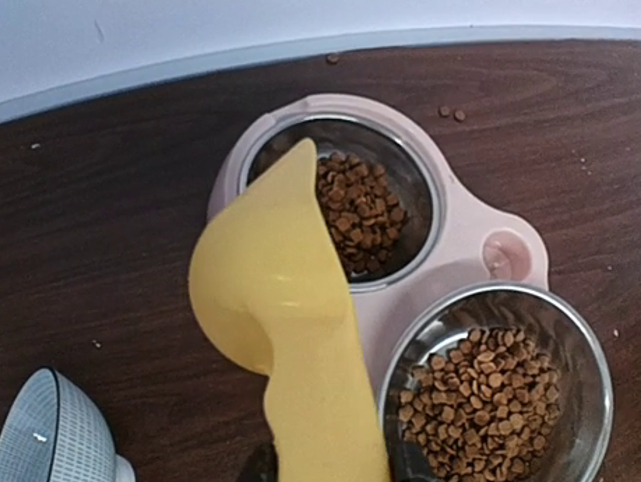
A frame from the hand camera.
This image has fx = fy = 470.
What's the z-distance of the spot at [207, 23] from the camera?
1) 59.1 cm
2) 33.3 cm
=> 2) 33.3 cm
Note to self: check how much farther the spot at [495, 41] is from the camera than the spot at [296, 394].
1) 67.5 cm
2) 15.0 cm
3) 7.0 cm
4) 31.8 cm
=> 4) 31.8 cm
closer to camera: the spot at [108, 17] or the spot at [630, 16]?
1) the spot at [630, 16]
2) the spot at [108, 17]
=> 2) the spot at [108, 17]
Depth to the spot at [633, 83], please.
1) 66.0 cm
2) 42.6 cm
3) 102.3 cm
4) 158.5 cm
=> 2) 42.6 cm
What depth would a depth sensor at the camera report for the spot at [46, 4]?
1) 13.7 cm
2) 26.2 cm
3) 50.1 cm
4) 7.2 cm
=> 2) 26.2 cm
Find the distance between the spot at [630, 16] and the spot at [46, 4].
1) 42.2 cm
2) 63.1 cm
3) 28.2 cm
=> 2) 63.1 cm
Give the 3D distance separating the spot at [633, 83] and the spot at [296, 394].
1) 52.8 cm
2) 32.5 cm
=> 1) 52.8 cm
